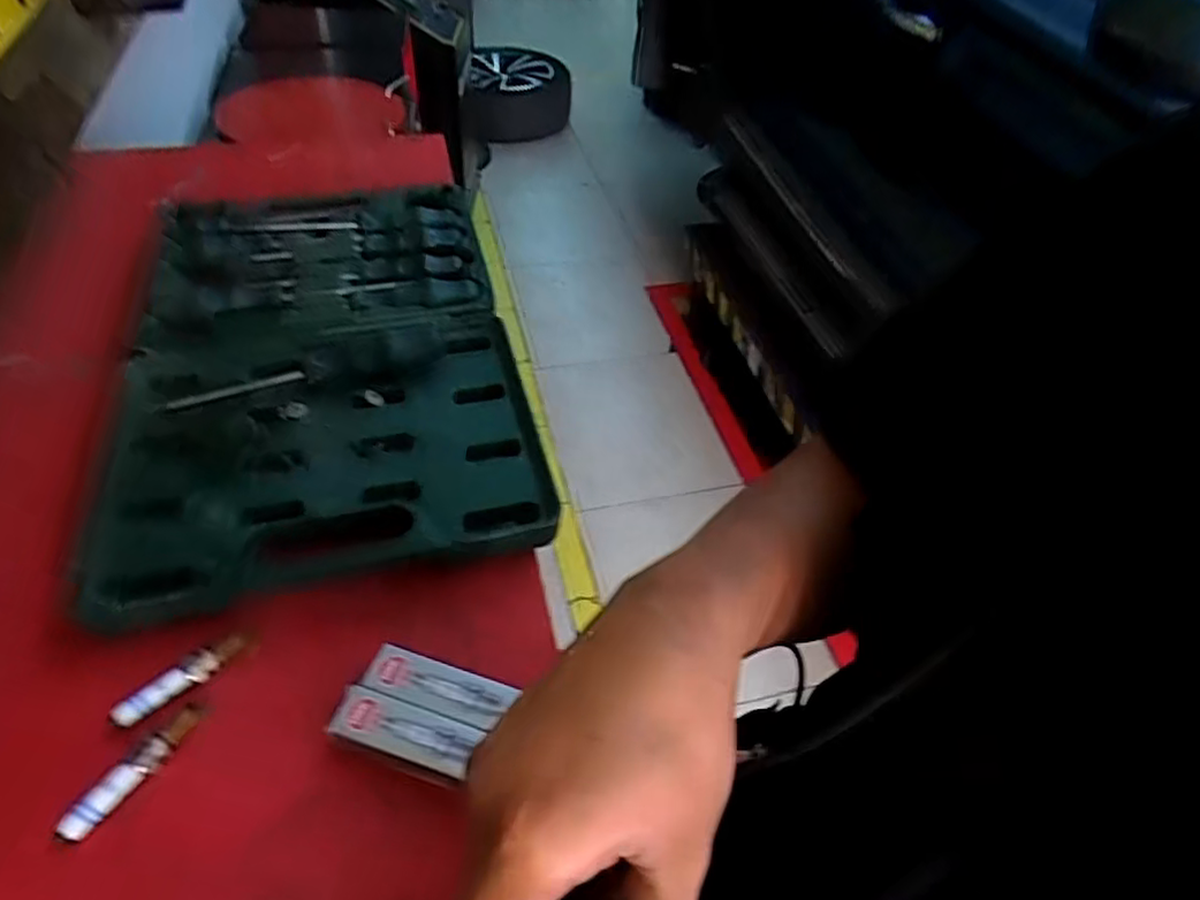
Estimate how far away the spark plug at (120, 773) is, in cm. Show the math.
Edge pixels: (58, 839), (201, 705)
True size ~ 9.1 cm
Size in the image = sqrt((201 - 58)**2 + (839 - 705)**2) = 196 px
Focal length ~ 730 px
Depth = focal length * true size / size in the image = 730 * 9.1 / 196 = 33.9 cm
